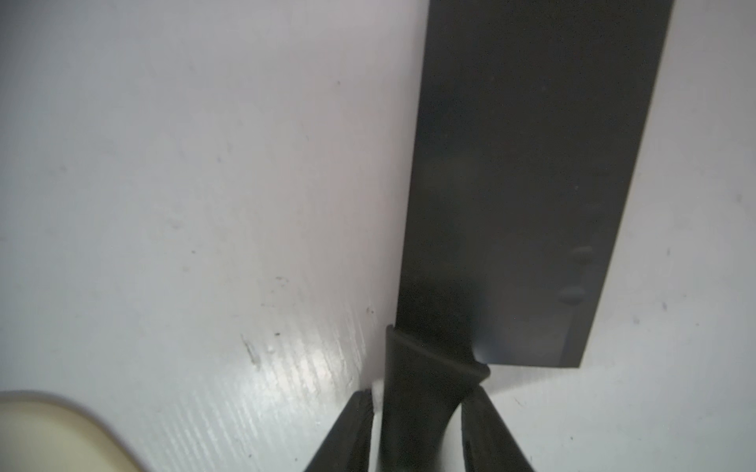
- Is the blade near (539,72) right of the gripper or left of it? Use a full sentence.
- To grasp the blade near (539,72), the jaws have to slide right.
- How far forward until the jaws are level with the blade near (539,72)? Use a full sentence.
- The approach-axis offset between the TCP and the blade near (539,72) is 23 mm.
